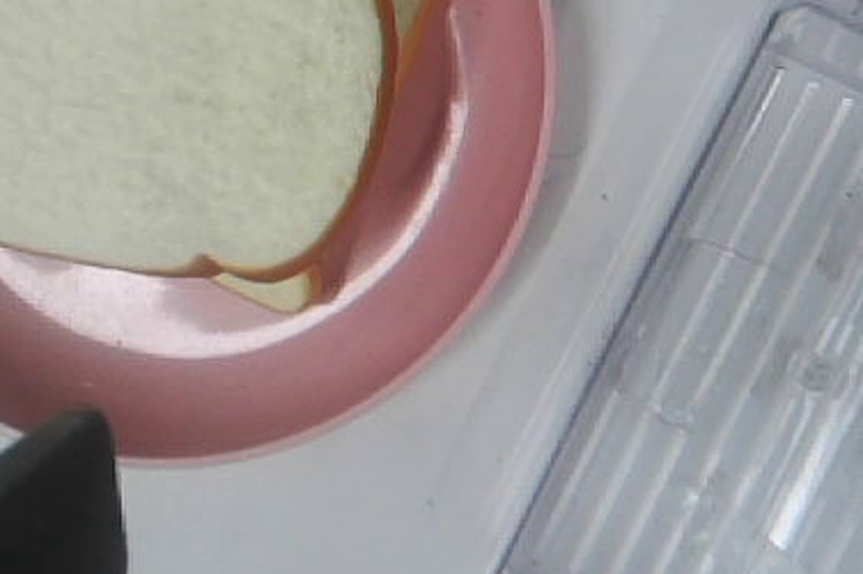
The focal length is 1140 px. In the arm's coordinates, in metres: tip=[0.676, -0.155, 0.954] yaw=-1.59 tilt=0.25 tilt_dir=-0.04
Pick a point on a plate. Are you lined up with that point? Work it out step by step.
Plate: pixel (471, 246)
Going straight down, the gripper lands at: (496, 216)
Gap right in the image ≈ -0.006 m
Gap up in the image ≈ -0.009 m
Image right, in the arm's axes = (cos(yaw), sin(yaw)) = (cos(-1.59), sin(-1.59)) = (-0.019, -1.000)
Image up, in the arm's axes = (-sin(yaw), cos(yaw)) = (1.000, -0.019)
Move = gap right · image right + gap up · image up = -0.006 · (-0.019, -1.000) + (-0.009) · (1.000, -0.019) = (-0.009, 0.006) m
Target = tip + move = (0.676, -0.155) + (-0.009, 0.006) = (0.667, -0.149) m
Distance to move = √((-0.009)² + 0.006²) = 0.011 m
Lined up (within 0.02 m)? 0.011 < 0.02, so yes
